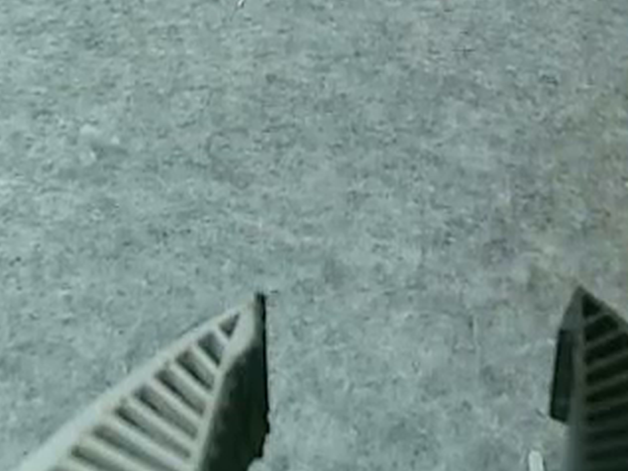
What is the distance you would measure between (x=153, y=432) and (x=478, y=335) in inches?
8.49

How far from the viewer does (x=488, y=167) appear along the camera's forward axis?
349 millimetres

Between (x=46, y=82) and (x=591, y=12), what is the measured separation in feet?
0.808

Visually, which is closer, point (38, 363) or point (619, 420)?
point (619, 420)

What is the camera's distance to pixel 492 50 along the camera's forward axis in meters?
0.391

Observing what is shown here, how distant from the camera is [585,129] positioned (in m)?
0.361

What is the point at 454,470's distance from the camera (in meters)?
0.275

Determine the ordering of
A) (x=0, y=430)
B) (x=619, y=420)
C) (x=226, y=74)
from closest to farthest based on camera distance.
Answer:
(x=619, y=420) < (x=0, y=430) < (x=226, y=74)

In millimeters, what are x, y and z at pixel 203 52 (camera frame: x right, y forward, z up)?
(-47, 375, 77)

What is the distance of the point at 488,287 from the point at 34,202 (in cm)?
16.5

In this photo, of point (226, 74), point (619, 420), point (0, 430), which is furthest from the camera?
point (226, 74)

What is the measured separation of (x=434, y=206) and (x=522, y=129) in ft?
0.195

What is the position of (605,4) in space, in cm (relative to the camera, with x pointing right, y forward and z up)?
(13.9, 41.3, 11.0)

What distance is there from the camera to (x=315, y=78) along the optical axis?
0.369 m

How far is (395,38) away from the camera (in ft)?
1.277

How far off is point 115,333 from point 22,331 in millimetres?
29

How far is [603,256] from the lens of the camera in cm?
32.2

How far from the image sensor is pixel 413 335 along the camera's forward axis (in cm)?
30.1

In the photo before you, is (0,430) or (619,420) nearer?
(619,420)

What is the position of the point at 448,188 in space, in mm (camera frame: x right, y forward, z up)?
(52, 340, 18)

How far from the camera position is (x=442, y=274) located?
31.5 cm

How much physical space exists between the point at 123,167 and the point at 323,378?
4.46 inches

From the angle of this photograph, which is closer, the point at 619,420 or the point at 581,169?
the point at 619,420
